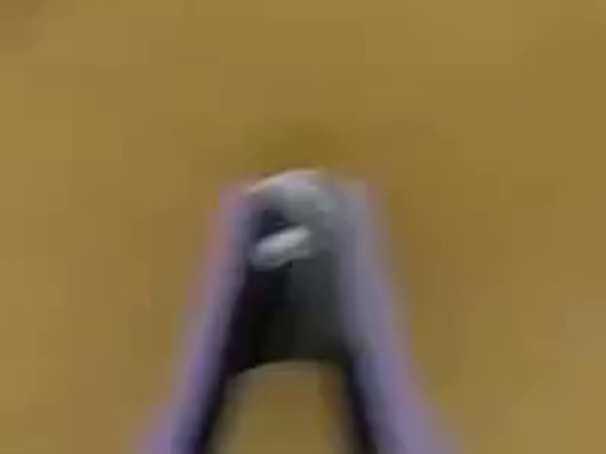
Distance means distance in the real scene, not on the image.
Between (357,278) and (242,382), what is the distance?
0.98 inches

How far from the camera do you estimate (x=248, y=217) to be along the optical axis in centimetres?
15.1

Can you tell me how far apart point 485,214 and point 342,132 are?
0.03 metres

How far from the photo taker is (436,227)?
0.15 meters

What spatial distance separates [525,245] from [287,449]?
1.95 inches

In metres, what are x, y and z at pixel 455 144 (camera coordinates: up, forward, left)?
(0.012, 0.152, -0.022)

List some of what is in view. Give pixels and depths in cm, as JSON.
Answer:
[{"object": "small purple-and-silver stapler remover", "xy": [284, 297], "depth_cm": 15.2}]

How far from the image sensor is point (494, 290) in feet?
0.52

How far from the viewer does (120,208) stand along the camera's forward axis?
152 mm

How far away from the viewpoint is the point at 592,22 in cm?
14.9

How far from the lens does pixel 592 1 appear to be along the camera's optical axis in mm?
148

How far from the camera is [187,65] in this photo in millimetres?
148

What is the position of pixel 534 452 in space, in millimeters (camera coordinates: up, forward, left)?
(-37, 163, -37)

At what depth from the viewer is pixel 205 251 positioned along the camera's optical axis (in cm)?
15.4

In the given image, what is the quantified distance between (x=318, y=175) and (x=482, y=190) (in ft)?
0.08
